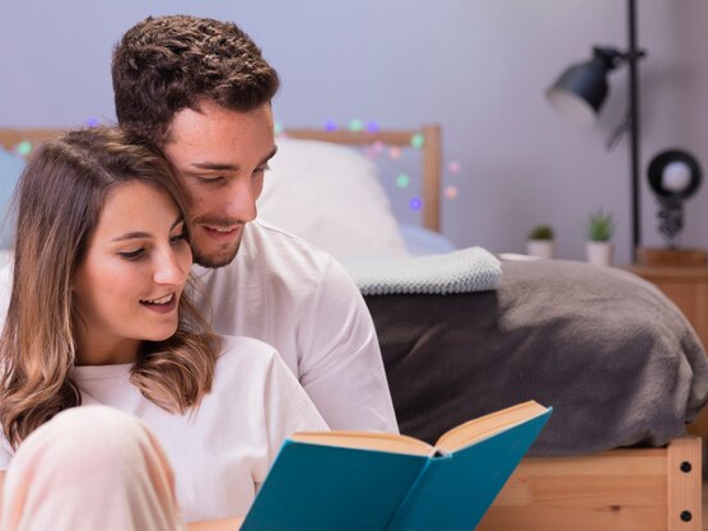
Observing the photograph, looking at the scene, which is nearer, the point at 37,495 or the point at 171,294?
the point at 37,495

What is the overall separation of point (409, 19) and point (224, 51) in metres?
2.23

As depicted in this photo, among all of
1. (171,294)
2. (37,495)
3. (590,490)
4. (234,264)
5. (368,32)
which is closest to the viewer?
(37,495)

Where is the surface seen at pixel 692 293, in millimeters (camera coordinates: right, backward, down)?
(866, -3137, 72)

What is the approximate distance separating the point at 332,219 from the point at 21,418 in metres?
1.65

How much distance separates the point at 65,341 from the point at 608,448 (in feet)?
3.08

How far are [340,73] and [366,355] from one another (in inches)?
85.0

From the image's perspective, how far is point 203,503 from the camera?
131 centimetres

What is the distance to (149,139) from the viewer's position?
148cm

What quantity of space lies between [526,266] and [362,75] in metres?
1.67

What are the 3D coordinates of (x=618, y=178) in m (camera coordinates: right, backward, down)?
(0.81, -3.77, -0.27)

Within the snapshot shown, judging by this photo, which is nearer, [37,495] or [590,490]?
[37,495]

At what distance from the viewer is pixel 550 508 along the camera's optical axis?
1.93 metres

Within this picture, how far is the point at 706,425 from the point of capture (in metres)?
3.08

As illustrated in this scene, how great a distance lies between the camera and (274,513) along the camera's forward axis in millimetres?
1114

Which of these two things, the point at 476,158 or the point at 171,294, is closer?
the point at 171,294

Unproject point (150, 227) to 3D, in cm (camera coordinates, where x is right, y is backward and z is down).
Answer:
(-22, -134, -4)

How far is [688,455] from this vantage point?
1.91m

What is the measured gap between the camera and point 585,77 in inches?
136

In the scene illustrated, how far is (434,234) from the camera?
3.23 meters

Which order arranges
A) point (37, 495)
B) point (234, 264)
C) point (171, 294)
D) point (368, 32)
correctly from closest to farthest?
point (37, 495) → point (171, 294) → point (234, 264) → point (368, 32)

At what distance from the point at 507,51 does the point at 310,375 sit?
231cm

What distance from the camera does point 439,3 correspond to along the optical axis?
365 cm
